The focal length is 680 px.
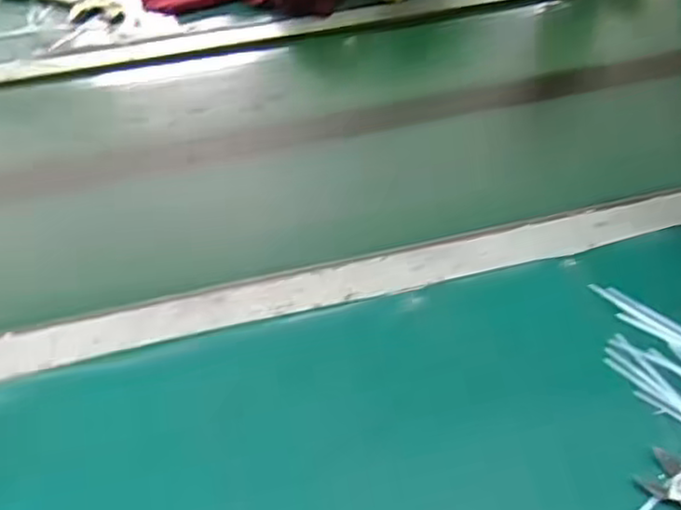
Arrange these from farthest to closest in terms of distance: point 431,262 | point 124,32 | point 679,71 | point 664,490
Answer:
point 124,32, point 679,71, point 431,262, point 664,490

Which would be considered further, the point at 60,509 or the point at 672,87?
the point at 672,87

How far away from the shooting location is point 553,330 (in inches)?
19.89

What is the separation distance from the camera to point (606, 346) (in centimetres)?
49.5

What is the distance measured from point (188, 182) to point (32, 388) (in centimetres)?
40.7

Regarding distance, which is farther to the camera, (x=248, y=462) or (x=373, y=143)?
(x=373, y=143)

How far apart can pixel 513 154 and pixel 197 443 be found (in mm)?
465

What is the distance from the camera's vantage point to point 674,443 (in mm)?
440

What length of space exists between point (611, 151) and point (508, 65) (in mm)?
174

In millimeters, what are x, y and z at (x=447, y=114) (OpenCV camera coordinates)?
(126, -166, 784)

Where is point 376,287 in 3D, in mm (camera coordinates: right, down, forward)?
(30, 26, 551)

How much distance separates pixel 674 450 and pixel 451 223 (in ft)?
1.35

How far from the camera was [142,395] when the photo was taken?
48.4 centimetres

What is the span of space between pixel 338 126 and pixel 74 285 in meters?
0.38

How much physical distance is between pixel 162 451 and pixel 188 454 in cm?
1.8

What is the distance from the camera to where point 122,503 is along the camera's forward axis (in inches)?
17.37

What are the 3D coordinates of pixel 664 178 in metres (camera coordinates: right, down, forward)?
(0.302, -0.072, 0.619)

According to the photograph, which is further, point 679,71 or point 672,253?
point 679,71

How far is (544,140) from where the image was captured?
2.325 ft

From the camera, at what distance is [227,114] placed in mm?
760

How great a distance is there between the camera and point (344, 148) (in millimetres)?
841

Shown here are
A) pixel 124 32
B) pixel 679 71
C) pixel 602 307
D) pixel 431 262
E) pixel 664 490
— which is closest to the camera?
pixel 664 490

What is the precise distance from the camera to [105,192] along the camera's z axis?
0.83 metres
